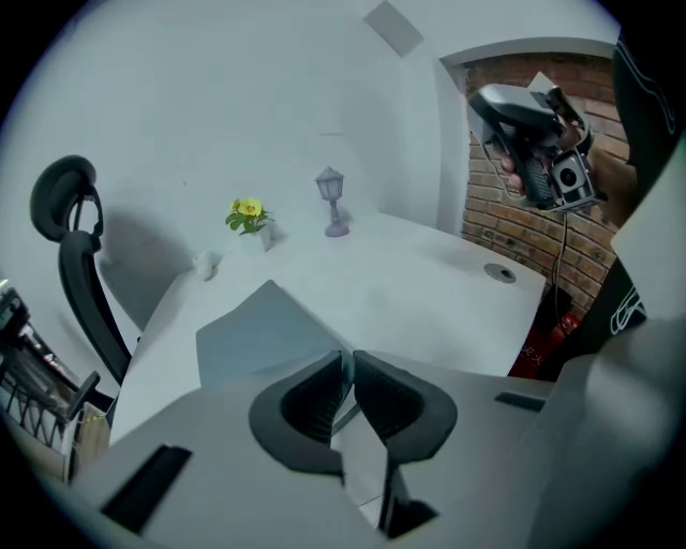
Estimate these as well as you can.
distance from the spot at column 303, row 349 to the cover @ column 264, row 332 (inches)?
A string stretched from the spot at column 303, row 349 to the cover @ column 264, row 332 would measure 2.3 in.
Check if the spot at column 303, row 349 is closer to camera than the spot at column 215, row 163. (Y/N)
Y
By what amount is the spot at column 348, row 127 deeper than the cover @ column 264, row 332 (inches)?
Along the optical axis, the spot at column 348, row 127 is offset behind the cover @ column 264, row 332 by 10.1 in.
Need depth of the spot at column 413, row 397 from the camera. Measure in inches.
The spot at column 413, row 397 lies at roughly 2.3 in from the camera.
Estimate depth: the spot at column 450, row 316. Measure in inches.
By my estimate, the spot at column 450, row 316 is 7.3 in from the camera.
i need the depth for the spot at column 331, row 231
Measure in inches.
The range from the camera to the spot at column 331, row 231 is 18.0 in.
